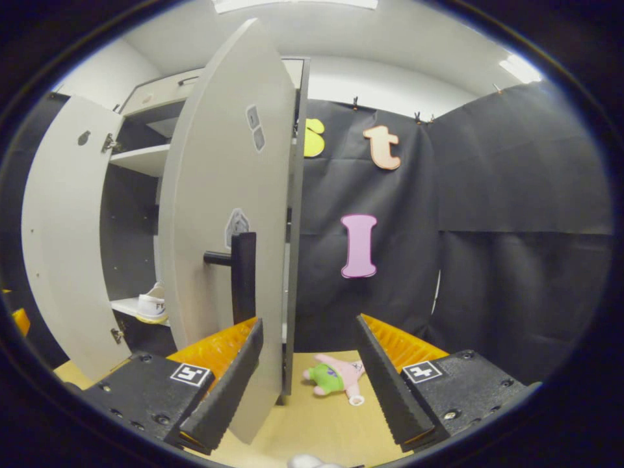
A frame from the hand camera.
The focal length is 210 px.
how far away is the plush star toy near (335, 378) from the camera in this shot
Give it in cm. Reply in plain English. About 51.1 cm from the camera.
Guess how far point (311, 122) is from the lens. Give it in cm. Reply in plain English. Maybe 88.7 cm.
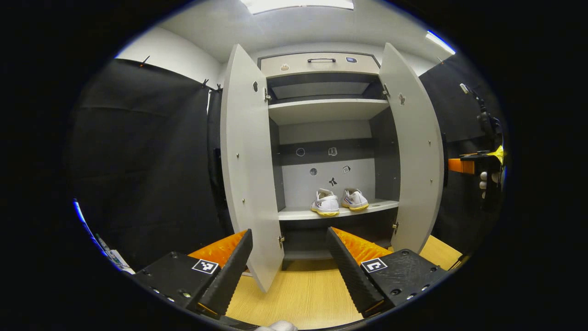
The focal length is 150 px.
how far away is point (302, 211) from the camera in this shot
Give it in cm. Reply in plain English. About 56.6 cm from the camera.
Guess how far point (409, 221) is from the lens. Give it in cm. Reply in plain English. Maybe 32.8 cm.
